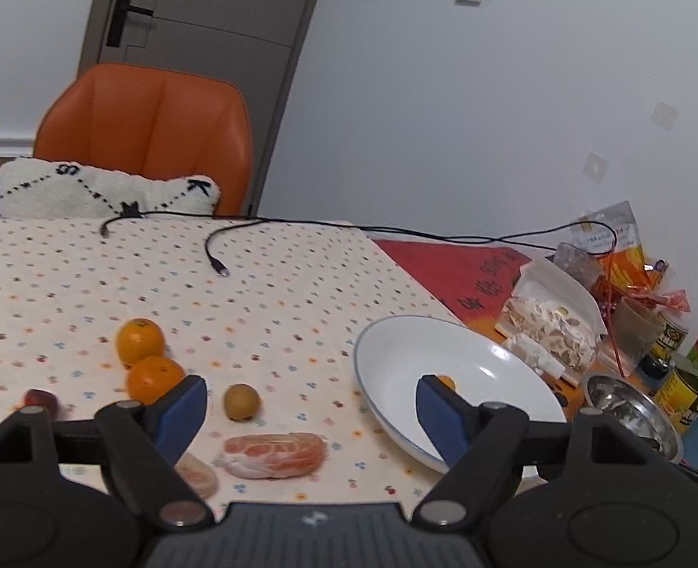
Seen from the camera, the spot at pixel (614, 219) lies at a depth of 30in.
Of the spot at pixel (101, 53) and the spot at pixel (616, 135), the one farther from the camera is the spot at pixel (101, 53).
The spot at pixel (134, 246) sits 18in from the camera.
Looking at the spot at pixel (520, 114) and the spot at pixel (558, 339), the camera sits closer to the spot at pixel (558, 339).
